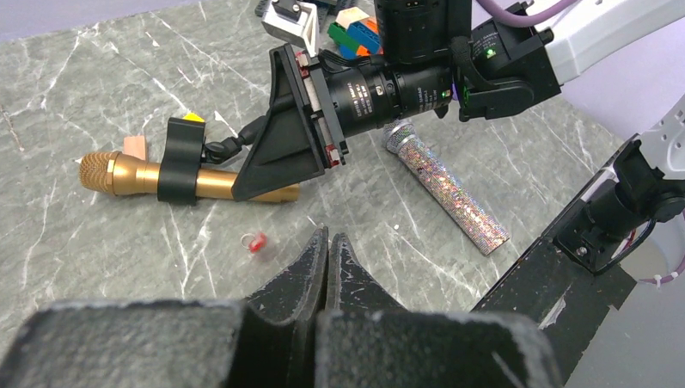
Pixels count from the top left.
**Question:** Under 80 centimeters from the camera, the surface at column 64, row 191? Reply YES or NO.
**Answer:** YES

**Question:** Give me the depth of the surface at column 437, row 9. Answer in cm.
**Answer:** Approximately 25.6 centimeters

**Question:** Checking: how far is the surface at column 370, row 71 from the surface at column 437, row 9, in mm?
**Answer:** Approximately 72 millimeters

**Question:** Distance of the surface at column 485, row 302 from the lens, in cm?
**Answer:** Approximately 44.1 centimeters

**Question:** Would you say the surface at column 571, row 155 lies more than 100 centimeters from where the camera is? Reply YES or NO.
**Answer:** NO

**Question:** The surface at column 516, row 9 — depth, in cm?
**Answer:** Approximately 30.4 centimeters

